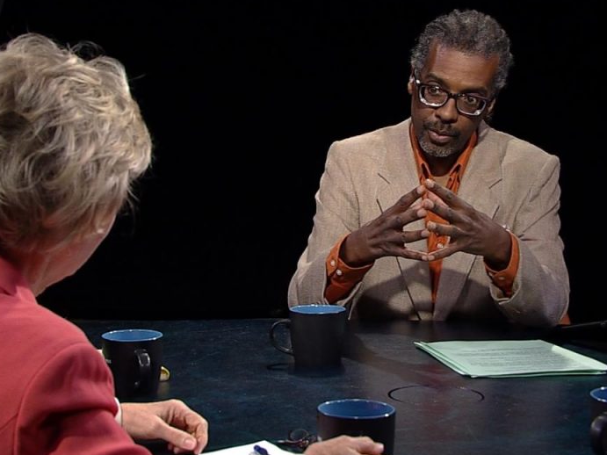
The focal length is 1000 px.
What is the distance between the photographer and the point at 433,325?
2.40m

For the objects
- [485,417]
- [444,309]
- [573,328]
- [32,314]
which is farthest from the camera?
[444,309]

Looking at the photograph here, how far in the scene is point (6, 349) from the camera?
3.23ft

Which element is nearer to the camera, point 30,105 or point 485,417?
point 30,105

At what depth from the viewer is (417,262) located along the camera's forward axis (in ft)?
8.80

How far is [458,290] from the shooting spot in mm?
2624

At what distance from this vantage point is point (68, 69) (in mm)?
1110

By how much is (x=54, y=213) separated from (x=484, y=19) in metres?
1.91

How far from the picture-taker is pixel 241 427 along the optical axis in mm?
1559

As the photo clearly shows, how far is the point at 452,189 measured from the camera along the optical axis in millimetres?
2777

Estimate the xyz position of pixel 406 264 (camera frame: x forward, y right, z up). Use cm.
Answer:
(268, 27, -10)

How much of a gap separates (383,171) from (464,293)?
401mm

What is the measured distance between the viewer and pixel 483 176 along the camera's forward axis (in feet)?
9.02

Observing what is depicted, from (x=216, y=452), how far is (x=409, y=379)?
20.5 inches

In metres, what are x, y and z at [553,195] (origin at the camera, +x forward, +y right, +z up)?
(2.76, 0.68, 0.09)

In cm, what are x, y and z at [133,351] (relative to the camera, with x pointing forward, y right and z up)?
(174, -30, -22)

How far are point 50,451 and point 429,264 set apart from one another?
1.82m

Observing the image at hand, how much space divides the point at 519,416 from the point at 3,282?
889 millimetres

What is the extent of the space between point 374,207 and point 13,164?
175cm

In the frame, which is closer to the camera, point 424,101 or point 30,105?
point 30,105

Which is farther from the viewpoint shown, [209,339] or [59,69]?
[209,339]

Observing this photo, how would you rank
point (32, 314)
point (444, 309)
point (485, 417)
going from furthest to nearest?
point (444, 309) → point (485, 417) → point (32, 314)

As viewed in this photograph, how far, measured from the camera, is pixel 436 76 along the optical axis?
268 centimetres
